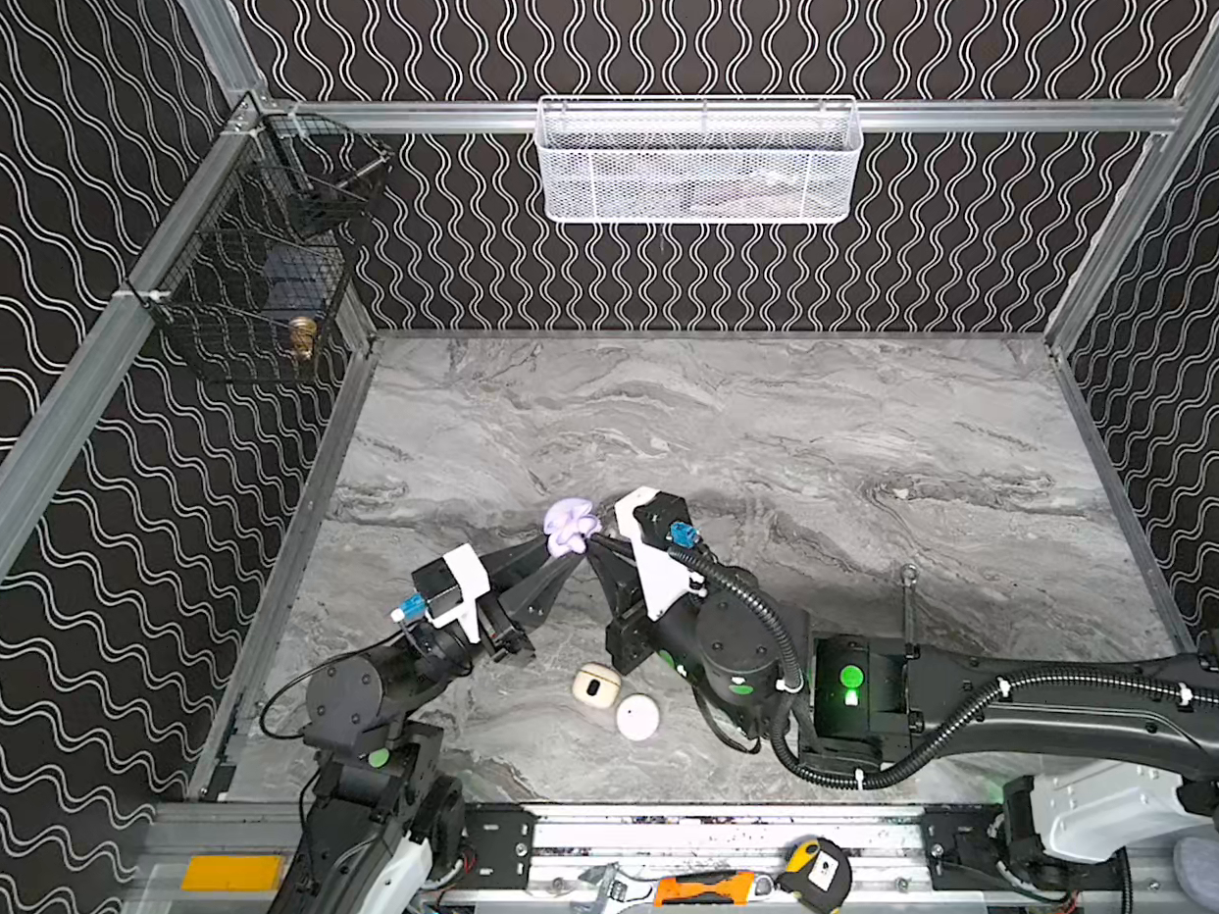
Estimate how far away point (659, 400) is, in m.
1.146
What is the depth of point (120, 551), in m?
0.730
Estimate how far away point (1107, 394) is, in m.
1.139
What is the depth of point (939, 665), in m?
0.487
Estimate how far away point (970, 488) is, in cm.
104.3
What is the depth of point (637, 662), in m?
0.562
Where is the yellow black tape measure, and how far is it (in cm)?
(819, 876), 72.0 cm
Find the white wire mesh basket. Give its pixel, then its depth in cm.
(712, 160), 103.9 cm
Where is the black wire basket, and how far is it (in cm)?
(259, 287), 97.7 cm
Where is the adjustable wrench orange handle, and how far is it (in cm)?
(679, 888), 73.0 cm
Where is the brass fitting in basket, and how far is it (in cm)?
(302, 328), 83.3 cm
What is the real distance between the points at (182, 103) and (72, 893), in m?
0.800
